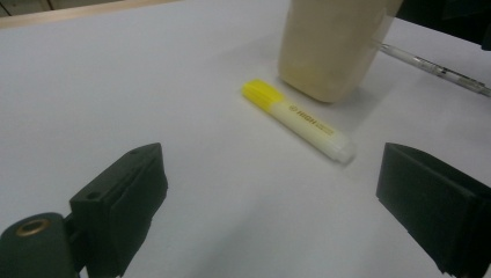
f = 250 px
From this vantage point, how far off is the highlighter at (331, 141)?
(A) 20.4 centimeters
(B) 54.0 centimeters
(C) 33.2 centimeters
(A) 20.4 centimeters
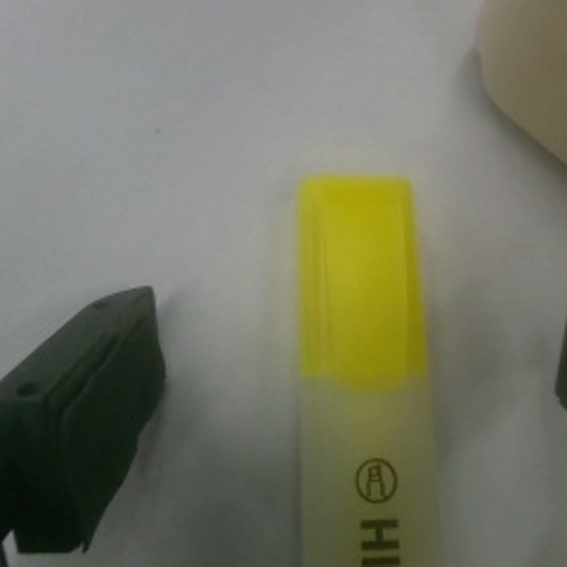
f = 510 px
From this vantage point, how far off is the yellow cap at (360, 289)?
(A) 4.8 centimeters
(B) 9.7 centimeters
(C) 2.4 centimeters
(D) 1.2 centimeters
(B) 9.7 centimeters
